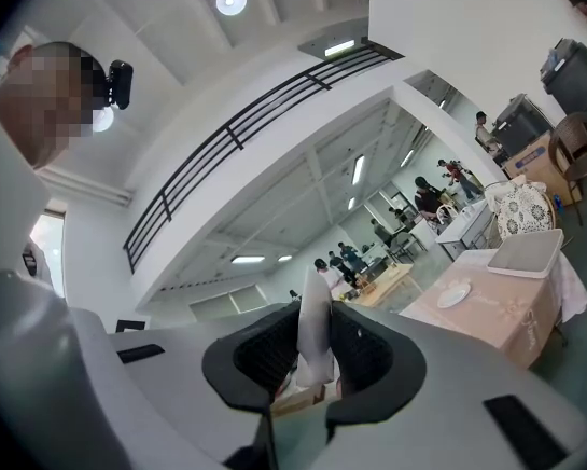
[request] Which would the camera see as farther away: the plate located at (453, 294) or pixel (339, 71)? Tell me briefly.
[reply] Pixel (339, 71) is the more distant one.
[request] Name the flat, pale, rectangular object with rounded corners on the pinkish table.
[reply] a tray
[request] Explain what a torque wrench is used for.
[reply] It is used to tighten nuts and bolts to a set torque.
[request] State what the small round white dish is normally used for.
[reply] serving food
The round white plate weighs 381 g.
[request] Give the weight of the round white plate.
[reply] 381 g
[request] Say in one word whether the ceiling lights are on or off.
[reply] on
